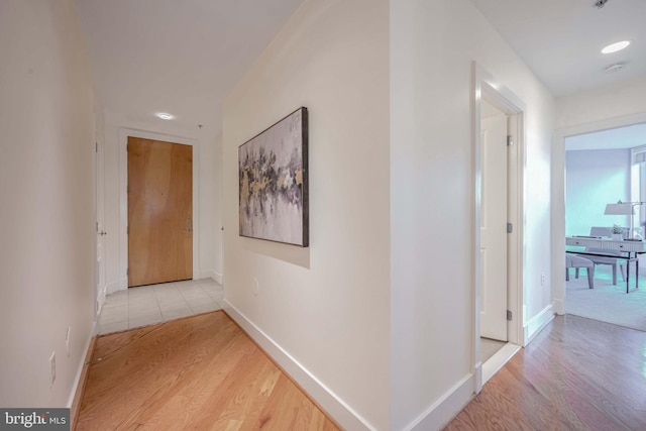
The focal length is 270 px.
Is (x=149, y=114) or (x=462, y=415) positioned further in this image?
(x=149, y=114)

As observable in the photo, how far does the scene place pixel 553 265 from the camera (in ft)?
9.80

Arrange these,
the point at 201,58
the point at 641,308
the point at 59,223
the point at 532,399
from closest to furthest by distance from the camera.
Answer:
the point at 59,223 < the point at 532,399 < the point at 201,58 < the point at 641,308

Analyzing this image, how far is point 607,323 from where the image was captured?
2740 millimetres

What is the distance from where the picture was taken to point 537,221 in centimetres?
256

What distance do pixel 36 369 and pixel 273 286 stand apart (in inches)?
50.6

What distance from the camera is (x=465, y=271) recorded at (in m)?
1.60

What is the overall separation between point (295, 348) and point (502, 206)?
6.68ft

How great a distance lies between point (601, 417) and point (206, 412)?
2202mm

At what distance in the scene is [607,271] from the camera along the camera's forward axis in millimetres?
5289

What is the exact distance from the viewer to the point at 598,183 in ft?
19.5

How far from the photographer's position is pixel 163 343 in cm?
235

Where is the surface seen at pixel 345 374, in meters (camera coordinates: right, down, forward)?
(0.12, 0.83, 1.40)

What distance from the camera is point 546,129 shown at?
2.78m

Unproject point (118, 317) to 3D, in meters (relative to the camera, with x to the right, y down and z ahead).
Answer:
(-2.25, 1.12, 2.96)

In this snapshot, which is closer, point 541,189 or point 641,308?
point 541,189

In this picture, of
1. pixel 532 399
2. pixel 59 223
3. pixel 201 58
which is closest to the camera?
pixel 59 223

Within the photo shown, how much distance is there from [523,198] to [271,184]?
2060 millimetres

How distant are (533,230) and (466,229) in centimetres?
139

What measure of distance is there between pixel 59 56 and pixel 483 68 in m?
2.43

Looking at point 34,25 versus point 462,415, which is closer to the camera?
point 34,25

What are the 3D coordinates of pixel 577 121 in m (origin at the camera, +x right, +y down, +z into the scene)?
(2.74, -1.01, 2.88)

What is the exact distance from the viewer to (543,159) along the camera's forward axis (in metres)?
2.71
